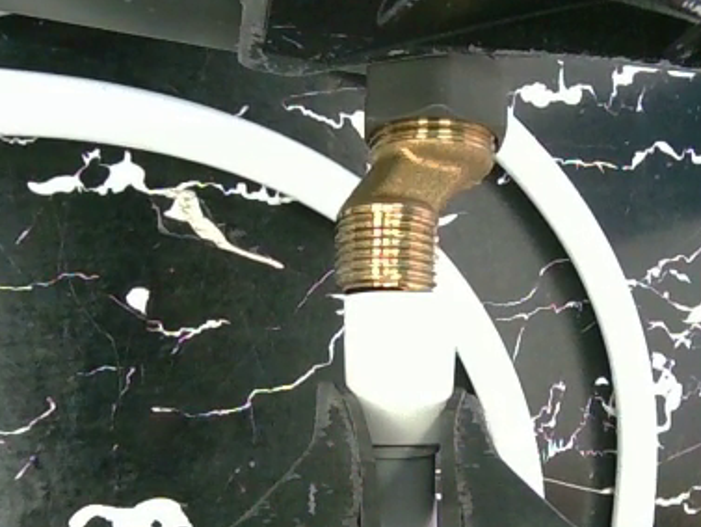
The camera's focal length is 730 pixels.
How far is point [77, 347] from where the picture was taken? Its depth is about 7.1 inches.
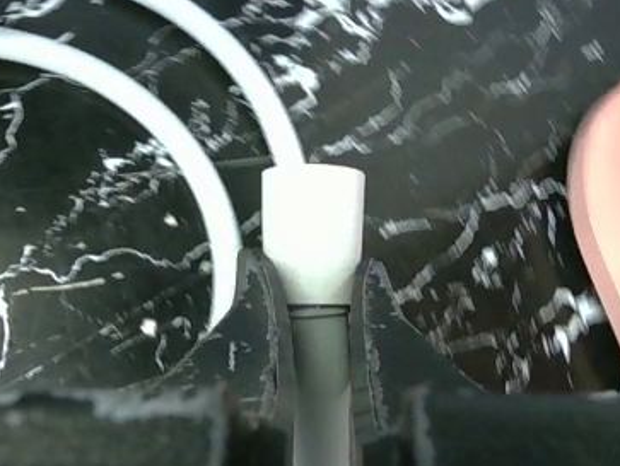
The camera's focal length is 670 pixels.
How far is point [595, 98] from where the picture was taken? Its depth is about 15.6 inches.
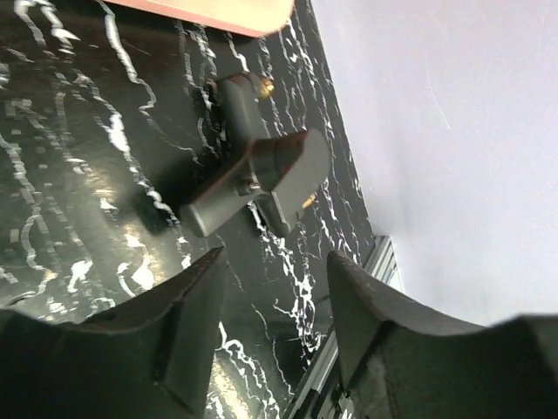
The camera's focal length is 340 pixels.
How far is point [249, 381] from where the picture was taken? Its depth is about 14.0 inches.
